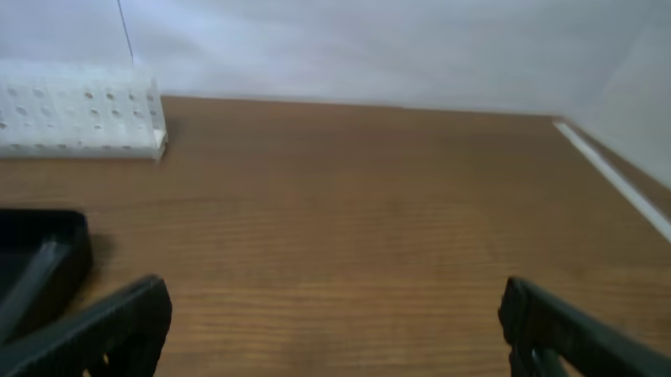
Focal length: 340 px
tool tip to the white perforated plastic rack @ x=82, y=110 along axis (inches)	11
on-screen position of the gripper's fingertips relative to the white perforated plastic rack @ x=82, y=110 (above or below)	below
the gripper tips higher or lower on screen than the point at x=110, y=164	lower
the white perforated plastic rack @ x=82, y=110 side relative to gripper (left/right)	left
